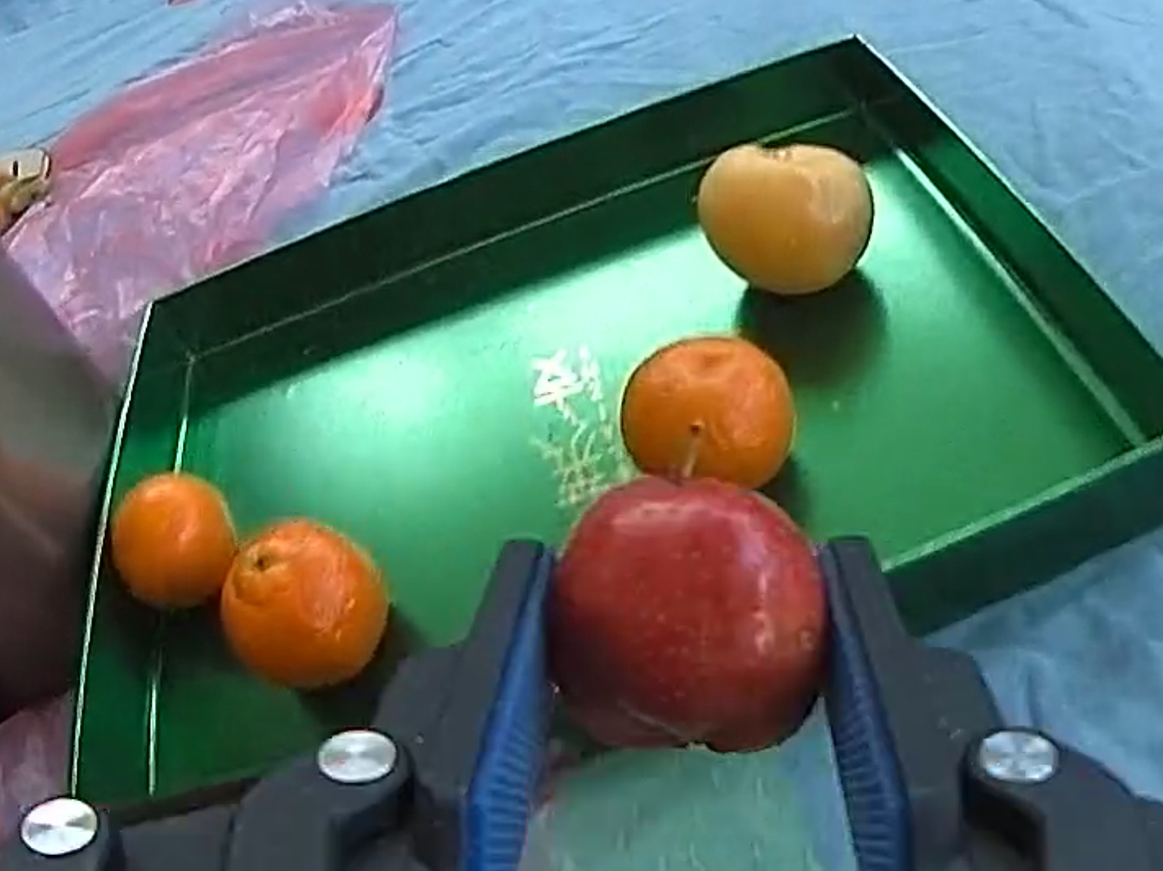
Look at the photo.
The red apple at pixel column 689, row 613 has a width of 3.1 cm.
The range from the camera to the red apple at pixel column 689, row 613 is 10.1 cm.
